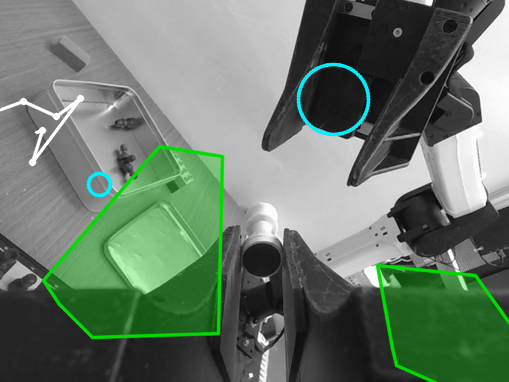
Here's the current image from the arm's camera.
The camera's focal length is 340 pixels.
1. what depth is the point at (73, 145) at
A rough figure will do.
~471 millimeters.
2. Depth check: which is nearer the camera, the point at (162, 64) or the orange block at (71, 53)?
The orange block at (71, 53).
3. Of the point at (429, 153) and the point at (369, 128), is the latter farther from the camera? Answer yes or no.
No.
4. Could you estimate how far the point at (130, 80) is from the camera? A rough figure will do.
~745 millimeters.
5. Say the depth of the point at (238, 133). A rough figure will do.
~835 millimeters.
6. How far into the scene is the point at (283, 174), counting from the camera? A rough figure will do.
~880 millimeters.
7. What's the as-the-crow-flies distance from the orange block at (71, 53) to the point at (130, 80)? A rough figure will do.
~164 millimeters.
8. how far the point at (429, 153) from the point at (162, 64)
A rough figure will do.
~594 millimeters.
